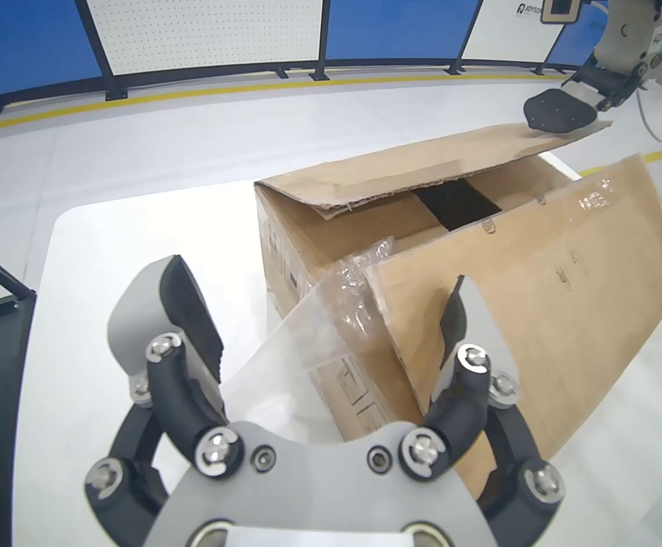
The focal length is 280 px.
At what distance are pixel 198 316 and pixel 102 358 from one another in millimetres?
264

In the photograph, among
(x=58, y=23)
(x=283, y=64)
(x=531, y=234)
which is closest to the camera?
(x=531, y=234)

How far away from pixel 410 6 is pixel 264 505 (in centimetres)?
297.2

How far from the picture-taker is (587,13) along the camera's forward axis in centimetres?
262.1

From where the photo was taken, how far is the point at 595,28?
2828mm

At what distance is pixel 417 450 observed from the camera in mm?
58

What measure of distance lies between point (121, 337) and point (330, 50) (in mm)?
2643

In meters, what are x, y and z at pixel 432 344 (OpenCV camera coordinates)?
(0.045, 0.031, 0.124)

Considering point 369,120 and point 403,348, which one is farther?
point 369,120

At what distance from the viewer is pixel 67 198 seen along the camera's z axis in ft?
3.863

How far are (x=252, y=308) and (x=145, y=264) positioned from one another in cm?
15.5

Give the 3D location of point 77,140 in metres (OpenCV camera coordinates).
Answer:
(-1.421, -0.741, 1.403)

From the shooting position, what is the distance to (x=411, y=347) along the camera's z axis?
0.393 feet

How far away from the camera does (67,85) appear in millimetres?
1523

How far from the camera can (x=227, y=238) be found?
1.256 ft

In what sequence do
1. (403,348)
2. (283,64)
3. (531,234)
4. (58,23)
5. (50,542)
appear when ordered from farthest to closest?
(283,64), (58,23), (50,542), (531,234), (403,348)

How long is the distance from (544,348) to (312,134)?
6.068 ft

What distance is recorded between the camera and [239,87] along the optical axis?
1935 millimetres

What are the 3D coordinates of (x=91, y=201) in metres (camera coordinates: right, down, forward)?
(-1.109, -0.332, 1.189)

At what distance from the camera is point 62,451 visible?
0.226 metres

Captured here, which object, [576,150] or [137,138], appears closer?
[137,138]

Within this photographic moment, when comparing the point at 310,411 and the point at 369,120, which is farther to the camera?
the point at 369,120

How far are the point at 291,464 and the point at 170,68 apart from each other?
2424 millimetres
